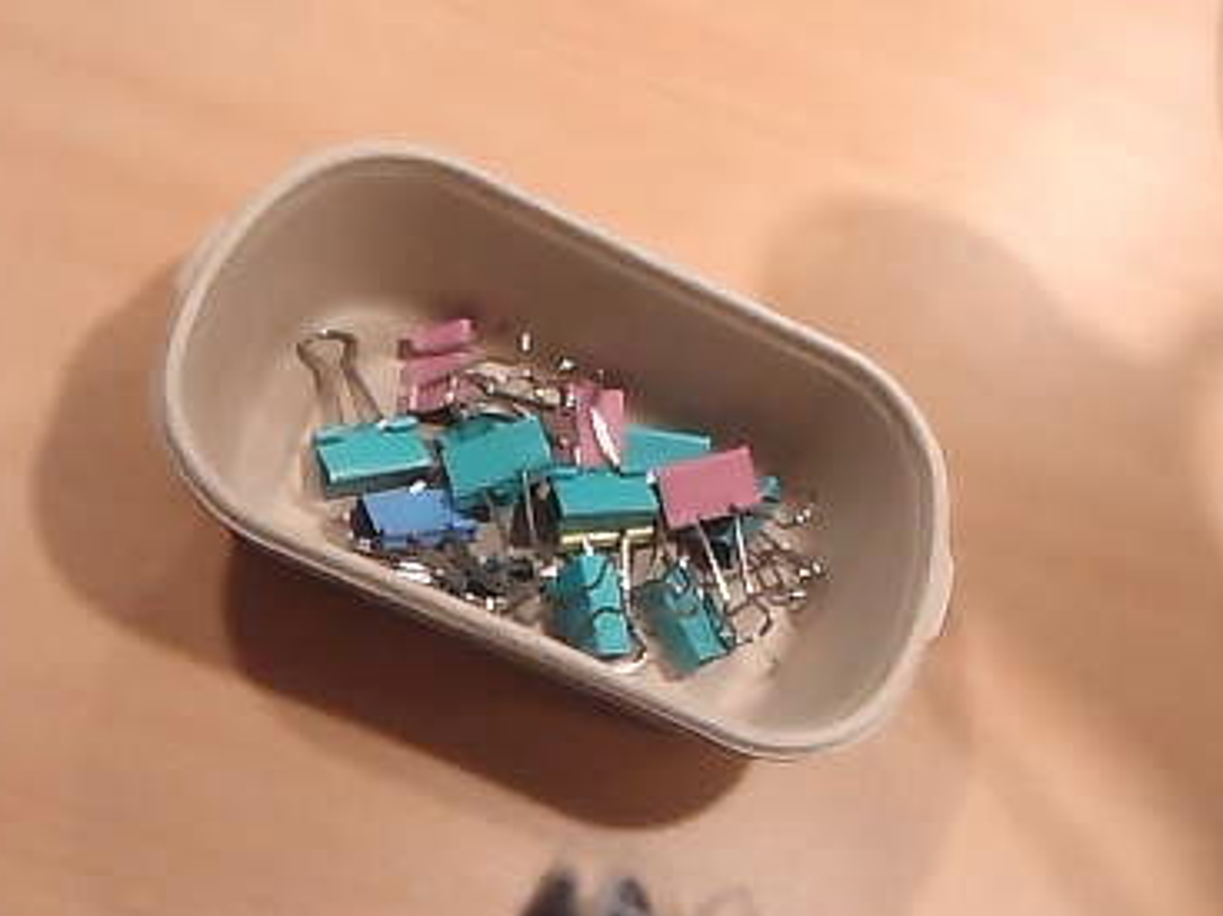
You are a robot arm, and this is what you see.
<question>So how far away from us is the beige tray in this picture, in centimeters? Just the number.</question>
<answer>38.9</answer>
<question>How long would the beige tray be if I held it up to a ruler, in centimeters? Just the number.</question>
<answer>19.0</answer>
